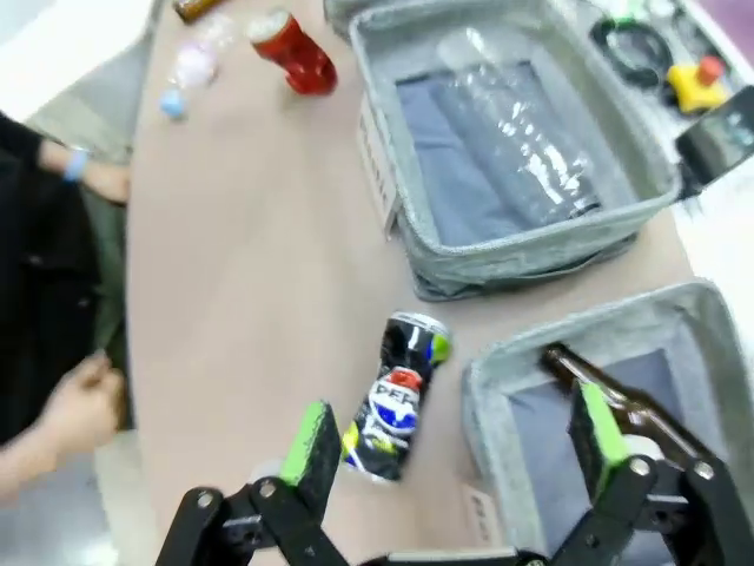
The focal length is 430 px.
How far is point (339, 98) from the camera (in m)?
0.456
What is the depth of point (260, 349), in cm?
38.9
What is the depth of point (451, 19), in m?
0.399
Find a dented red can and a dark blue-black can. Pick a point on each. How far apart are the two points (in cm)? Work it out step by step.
Dented red can: pixel (291, 50), depth ≈ 36.7 cm
Dark blue-black can: pixel (395, 397), depth ≈ 30.9 cm
Difference in the image plane ≈ 32.8 cm
Depth difference = 36.7 - 30.9 = 5.8 cm
Distance = √(difference in the image plane² + depth difference²) = √(32.8² + 5.8²) = 33.3 cm
